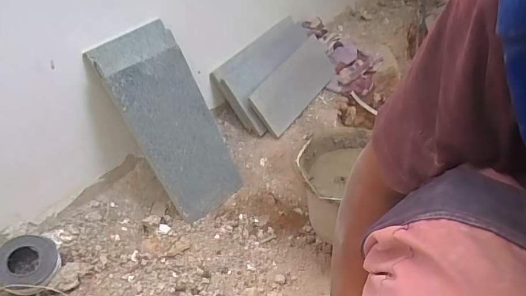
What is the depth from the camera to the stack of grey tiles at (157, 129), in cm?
69.8
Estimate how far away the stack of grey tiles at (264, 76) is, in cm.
92.1
